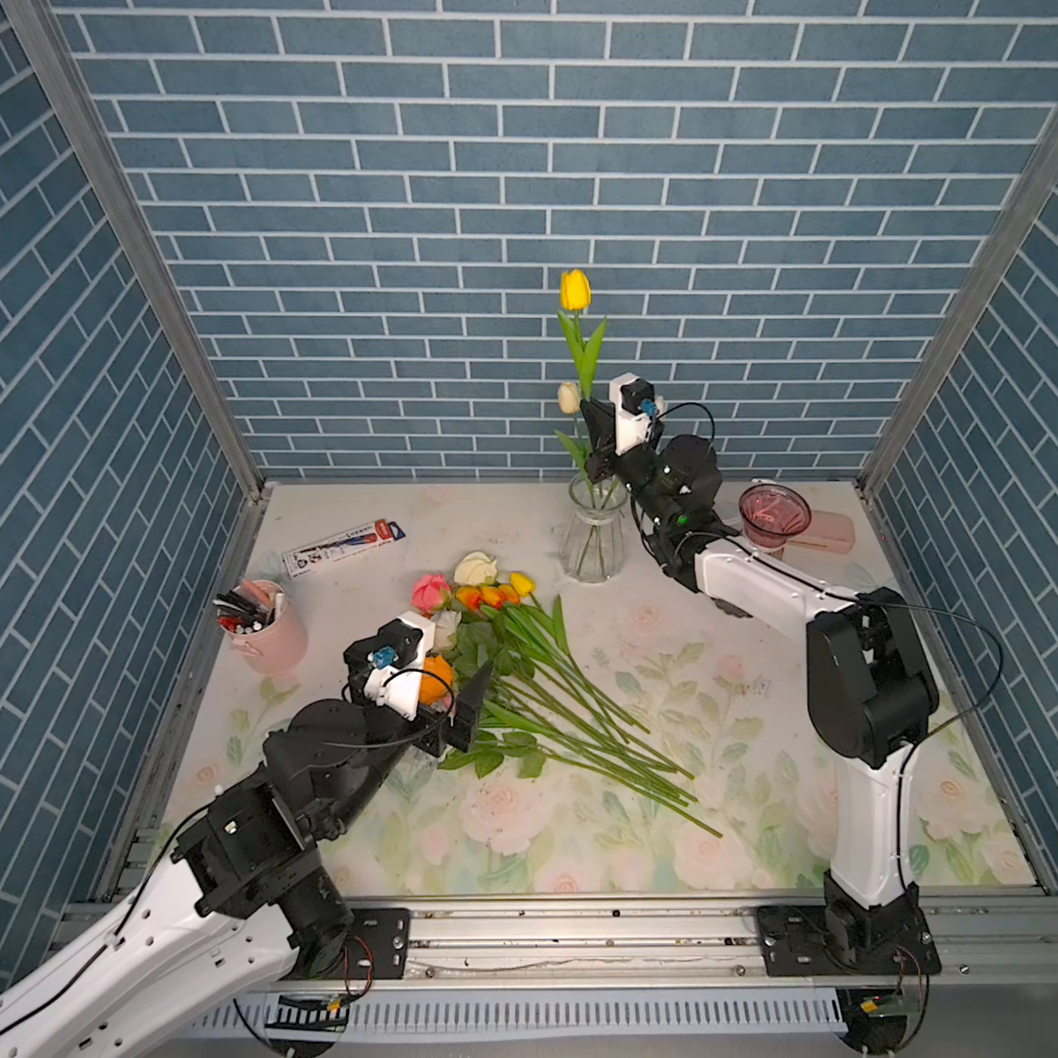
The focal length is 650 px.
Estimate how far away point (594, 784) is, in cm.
87.6
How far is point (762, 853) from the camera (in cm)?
82.4
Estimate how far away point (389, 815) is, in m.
0.849
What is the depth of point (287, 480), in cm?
125.6
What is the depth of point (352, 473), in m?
1.259
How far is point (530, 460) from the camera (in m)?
1.233
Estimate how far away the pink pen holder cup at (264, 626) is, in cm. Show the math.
Opposite edges: (236, 650), (293, 602)
Actual size ~ 9.9 cm
Apparent size = sqrt((293 - 236)**2 + (650 - 602)**2) = 75 px
Depth = focal length * actual size / apparent size = 650 * 9.9 / 75 = 85.8 cm
